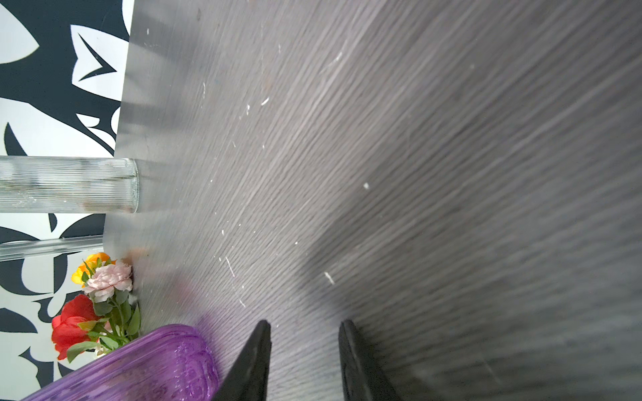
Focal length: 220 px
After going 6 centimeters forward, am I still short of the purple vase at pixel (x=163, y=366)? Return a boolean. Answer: False
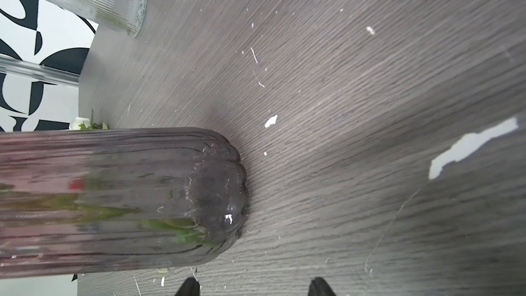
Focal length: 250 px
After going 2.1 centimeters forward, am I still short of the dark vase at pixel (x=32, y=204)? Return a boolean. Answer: True
